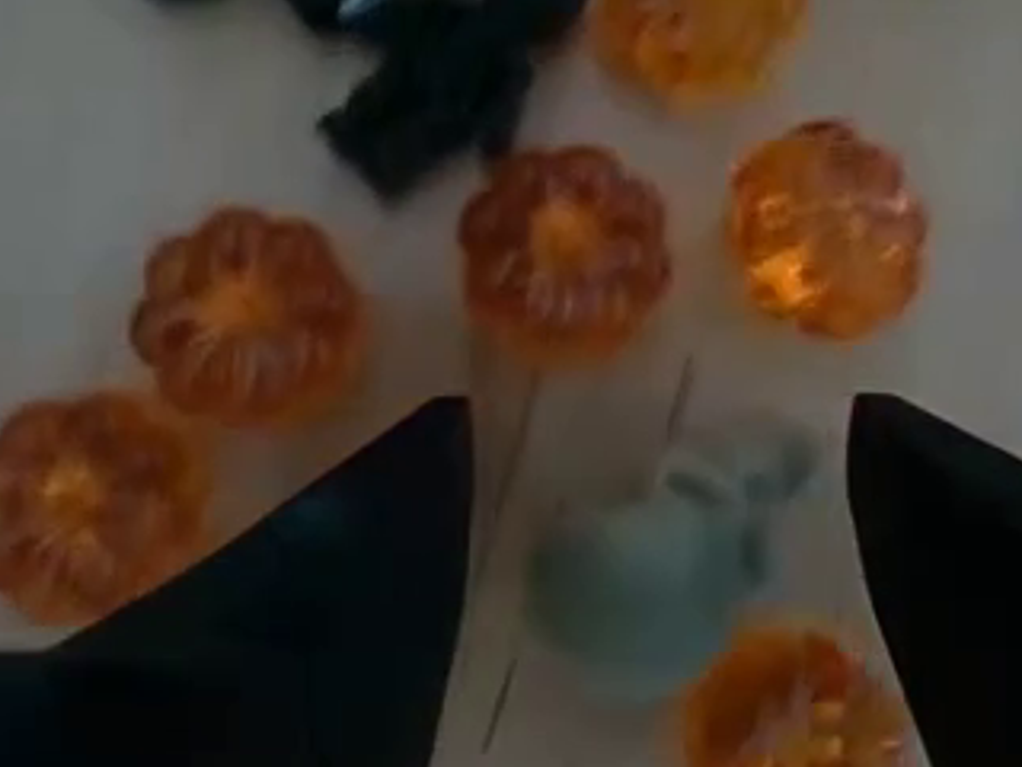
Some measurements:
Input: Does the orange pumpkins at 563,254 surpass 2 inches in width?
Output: no
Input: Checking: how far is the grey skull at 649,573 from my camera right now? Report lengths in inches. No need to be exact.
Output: 4 inches
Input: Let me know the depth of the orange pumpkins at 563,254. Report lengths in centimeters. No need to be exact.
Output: 11 centimeters
